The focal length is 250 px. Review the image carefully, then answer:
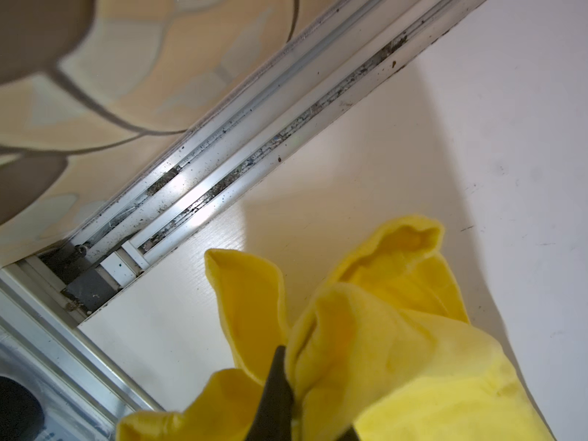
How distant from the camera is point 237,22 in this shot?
147 mm

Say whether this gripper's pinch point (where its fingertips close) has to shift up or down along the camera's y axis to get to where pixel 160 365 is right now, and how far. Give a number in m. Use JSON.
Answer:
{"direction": "down", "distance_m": 0.088}

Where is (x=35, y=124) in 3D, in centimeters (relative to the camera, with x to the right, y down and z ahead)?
(-11.4, -4.0, 11.2)

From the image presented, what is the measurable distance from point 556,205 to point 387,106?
181 mm

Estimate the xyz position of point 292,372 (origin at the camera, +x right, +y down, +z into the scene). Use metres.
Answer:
(0.000, 0.045, 0.078)

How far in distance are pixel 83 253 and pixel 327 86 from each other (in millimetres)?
305

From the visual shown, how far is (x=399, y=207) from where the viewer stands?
21.8cm

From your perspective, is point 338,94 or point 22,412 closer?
point 338,94

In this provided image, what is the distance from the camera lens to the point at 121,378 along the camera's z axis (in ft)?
0.85

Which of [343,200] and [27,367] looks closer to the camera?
[343,200]

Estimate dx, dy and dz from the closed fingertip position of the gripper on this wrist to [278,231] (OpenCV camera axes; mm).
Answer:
(-17, -41, 129)

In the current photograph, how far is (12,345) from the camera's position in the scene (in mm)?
247

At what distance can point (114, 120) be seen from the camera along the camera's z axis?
0.15 metres

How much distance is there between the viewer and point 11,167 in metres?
0.13

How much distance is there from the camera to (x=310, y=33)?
22.5 cm

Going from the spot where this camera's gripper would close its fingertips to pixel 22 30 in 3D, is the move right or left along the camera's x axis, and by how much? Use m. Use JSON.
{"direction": "left", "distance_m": 0.085}

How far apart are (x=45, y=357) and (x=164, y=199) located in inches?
7.24

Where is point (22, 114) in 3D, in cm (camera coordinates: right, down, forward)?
(-11.0, -4.0, 10.3)

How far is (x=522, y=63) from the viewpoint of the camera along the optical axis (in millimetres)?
190

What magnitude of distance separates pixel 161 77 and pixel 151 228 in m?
0.14

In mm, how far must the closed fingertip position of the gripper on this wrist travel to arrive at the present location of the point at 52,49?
137

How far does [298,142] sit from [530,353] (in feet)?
1.05

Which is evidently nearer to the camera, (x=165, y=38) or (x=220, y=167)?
(x=165, y=38)

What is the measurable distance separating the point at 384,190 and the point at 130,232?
0.26 meters

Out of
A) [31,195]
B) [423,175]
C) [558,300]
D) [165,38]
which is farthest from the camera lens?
[558,300]

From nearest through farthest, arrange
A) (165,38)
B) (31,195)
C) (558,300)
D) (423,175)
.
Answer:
1. (165,38)
2. (31,195)
3. (423,175)
4. (558,300)

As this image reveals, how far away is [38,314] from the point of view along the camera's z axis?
0.791ft
